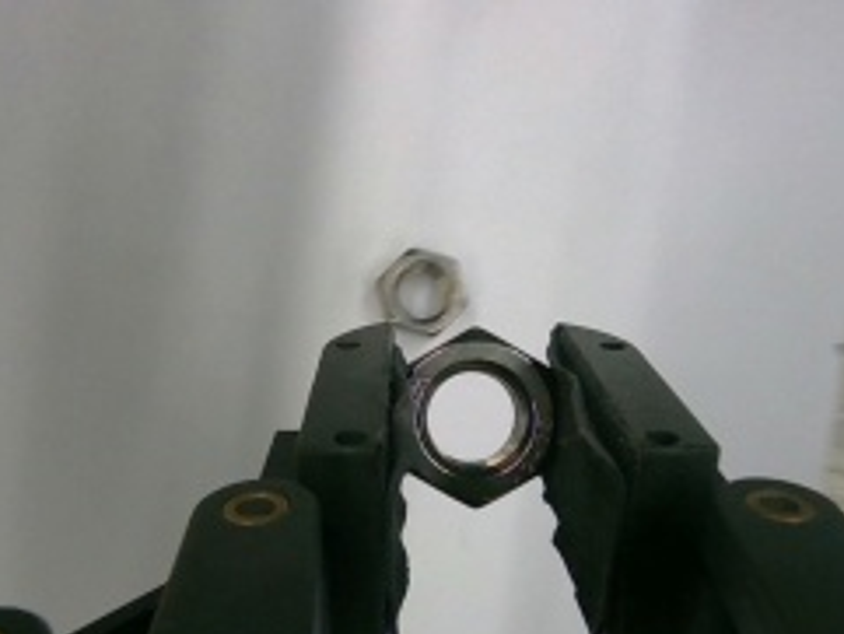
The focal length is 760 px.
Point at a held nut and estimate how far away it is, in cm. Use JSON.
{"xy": [478, 485], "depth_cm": 10.2}
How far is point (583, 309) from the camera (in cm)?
21.2
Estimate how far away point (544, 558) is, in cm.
21.6
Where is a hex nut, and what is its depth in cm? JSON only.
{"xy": [481, 418], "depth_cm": 21.1}
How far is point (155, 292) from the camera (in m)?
0.200
